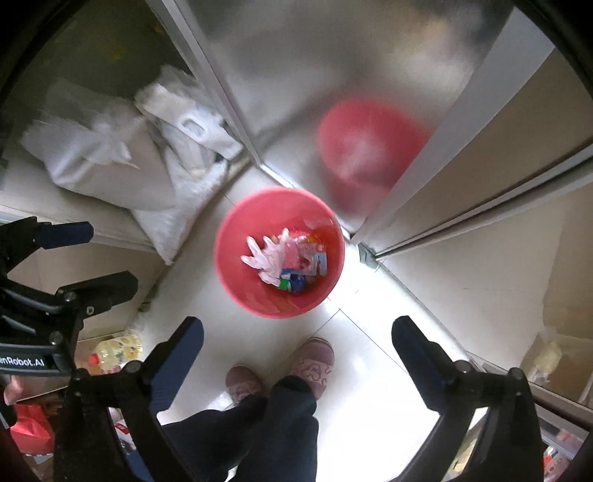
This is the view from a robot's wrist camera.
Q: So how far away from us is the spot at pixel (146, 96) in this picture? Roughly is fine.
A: 28 centimetres.
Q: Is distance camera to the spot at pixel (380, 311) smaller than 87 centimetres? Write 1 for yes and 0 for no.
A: 1
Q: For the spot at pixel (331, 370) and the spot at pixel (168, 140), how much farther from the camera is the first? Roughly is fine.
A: 16 centimetres.
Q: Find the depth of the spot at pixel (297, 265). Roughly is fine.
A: 49 centimetres.
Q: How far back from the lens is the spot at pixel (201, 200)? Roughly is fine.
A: 51 centimetres.
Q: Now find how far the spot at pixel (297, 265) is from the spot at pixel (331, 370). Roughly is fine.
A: 30 centimetres.
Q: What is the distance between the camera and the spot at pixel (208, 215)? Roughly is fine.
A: 62 centimetres.
